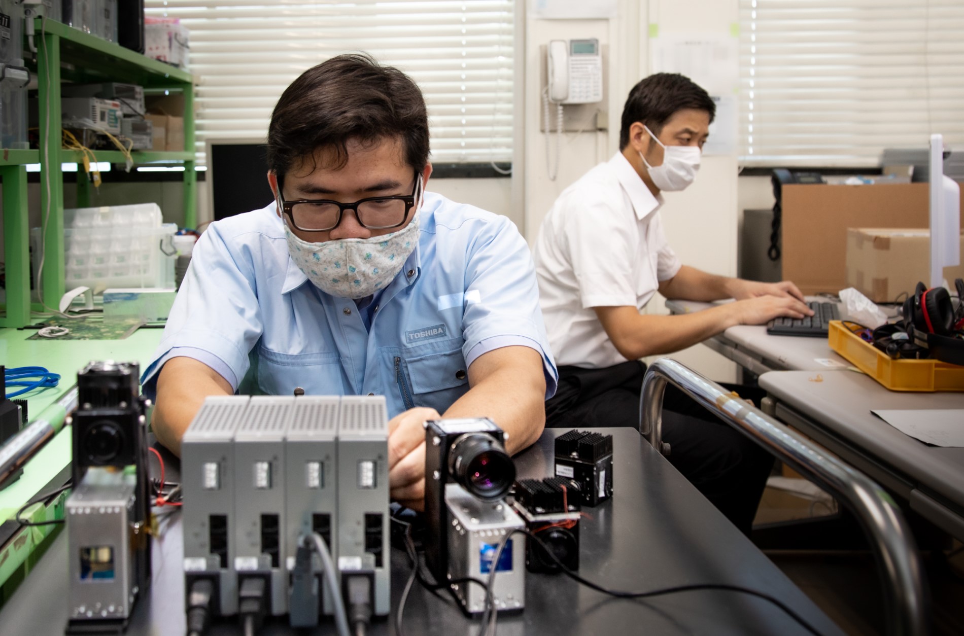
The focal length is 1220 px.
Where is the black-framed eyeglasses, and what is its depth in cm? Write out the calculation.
Pixel: (362, 208)
Edge pixels: (287, 216), (414, 205)
Span in pixels = sqrt((414 - 287)^2 + (216 - 205)^2) = 127 px
True span ≈ 16.3 cm
Distance = focal length * true span / span in pixels = 1220 * 16.3 / 127 = 156.6 cm
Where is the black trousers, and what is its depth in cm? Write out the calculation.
Pixel: (681, 430)
Edge pixels: (559, 372), (765, 486)
Span in pixels = sqrt((765 - 559)^2 + (486 - 372)^2) = 235 px
True span ≈ 40.8 cm
Distance = focal length * true span / span in pixels = 1220 * 40.8 / 235 = 211.8 cm
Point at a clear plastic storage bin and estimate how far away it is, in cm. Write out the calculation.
Pixel: (116, 248)
Edge pixels: (36, 244), (176, 251)
Span in pixels = sqrt((176 - 36)^2 + (251 - 244)^2) = 140 px
True span ≈ 28.2 cm
Distance = focal length * true span / span in pixels = 1220 * 28.2 / 140 = 245.7 cm
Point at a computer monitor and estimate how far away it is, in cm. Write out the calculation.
Pixel: (236, 176)
Edge pixels: (236, 140), (237, 213)
Span in pixels = sqrt((237 - 236)^2 + (213 - 140)^2) = 73 px
True span ≈ 15.9 cm
Distance = focal length * true span / span in pixels = 1220 * 15.9 / 73 = 265.7 cm
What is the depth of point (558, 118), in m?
2.784
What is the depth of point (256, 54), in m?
2.957
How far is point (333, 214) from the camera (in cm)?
156.7
